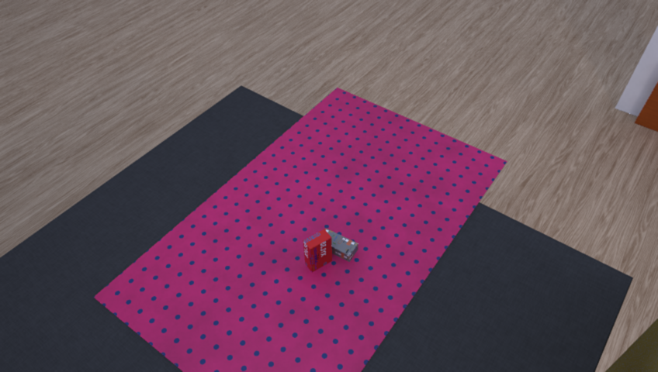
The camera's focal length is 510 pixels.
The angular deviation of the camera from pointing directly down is 42°.
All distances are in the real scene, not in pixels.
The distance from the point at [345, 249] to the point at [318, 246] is 7 centimeters.
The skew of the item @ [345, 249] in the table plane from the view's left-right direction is 31°.
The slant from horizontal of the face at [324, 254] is 90°.
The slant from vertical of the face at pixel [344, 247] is 89°.
